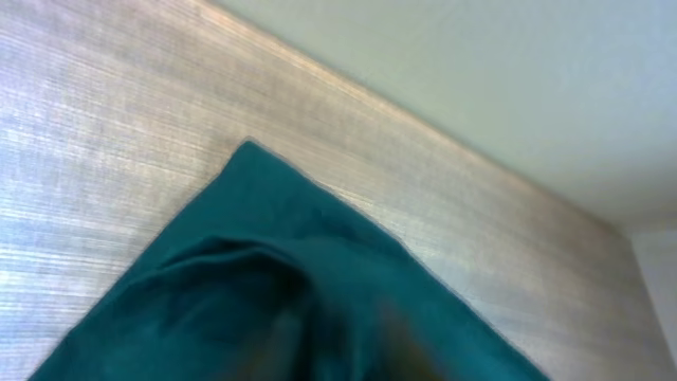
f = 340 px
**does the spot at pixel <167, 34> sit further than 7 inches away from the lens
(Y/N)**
Y

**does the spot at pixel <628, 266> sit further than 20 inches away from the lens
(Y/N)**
Y

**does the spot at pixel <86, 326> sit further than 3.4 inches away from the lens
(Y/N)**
Y

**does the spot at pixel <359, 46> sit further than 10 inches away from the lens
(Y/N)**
Y

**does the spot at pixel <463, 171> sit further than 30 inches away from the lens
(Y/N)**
N

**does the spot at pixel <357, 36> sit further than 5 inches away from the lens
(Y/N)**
Y

